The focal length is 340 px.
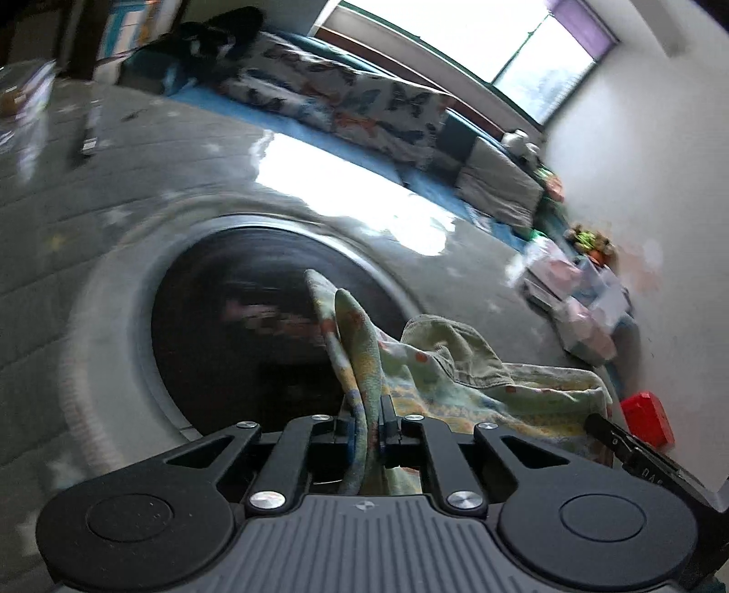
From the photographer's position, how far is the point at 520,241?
5.905 feet

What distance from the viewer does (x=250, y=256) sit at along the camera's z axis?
274 mm

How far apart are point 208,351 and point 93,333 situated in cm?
8.2

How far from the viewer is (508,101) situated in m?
2.27

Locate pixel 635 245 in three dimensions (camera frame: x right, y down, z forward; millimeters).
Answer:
(1661, -476, 1571)

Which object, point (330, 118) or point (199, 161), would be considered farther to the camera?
point (330, 118)

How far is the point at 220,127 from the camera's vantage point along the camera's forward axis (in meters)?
0.38

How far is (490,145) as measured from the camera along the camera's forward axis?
178.6 cm

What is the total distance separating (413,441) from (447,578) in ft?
0.21

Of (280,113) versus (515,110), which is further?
(515,110)

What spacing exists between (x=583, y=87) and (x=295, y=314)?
3.42 metres

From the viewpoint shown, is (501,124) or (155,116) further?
(501,124)

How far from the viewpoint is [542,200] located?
2074 millimetres

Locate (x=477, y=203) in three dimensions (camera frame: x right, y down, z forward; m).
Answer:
(0.649, -0.698, 1.834)

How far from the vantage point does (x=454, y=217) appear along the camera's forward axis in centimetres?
56.8

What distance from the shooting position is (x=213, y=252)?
0.26 meters

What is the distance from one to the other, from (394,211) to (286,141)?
0.634 feet
